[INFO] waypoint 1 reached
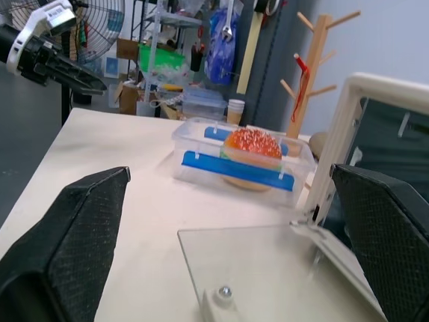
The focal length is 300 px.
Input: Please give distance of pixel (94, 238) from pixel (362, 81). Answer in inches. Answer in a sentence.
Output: Taking depth into account, pixel (94, 238) and pixel (362, 81) are 10.2 in apart.
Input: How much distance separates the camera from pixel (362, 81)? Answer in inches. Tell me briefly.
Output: The camera sees pixel (362, 81) at a depth of 10.1 in.
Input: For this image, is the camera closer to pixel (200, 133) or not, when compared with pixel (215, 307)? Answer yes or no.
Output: No
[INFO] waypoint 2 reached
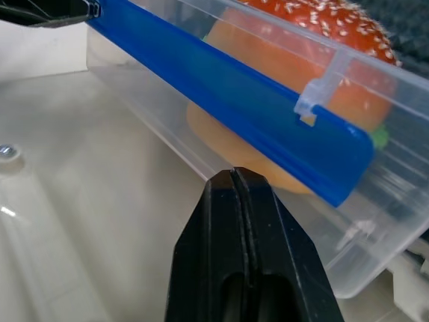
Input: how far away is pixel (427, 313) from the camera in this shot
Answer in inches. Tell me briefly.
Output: The camera sees pixel (427, 313) at a depth of 5.9 in.
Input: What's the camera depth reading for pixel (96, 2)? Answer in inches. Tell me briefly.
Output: The photo places pixel (96, 2) at a depth of 5.5 in.
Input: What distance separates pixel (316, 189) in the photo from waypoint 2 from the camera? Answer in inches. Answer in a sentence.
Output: Measured from the camera, pixel (316, 189) in the photo from waypoint 2 is 3.5 in away.
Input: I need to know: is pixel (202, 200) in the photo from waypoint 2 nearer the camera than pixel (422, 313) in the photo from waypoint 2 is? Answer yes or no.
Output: Yes
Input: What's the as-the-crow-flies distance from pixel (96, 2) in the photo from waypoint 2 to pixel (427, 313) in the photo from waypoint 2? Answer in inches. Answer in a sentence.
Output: Pixel (427, 313) in the photo from waypoint 2 lies at a distance from pixel (96, 2) in the photo from waypoint 2 of about 8.9 in.
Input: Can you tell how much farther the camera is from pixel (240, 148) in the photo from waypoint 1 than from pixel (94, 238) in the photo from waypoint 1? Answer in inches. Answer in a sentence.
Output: Relative to the camera, pixel (240, 148) in the photo from waypoint 1 is deeper than pixel (94, 238) in the photo from waypoint 1 by 14.4 in.
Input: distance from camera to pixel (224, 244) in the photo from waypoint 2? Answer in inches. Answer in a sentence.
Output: In camera coordinates, pixel (224, 244) in the photo from waypoint 2 has a depth of 2.4 in.
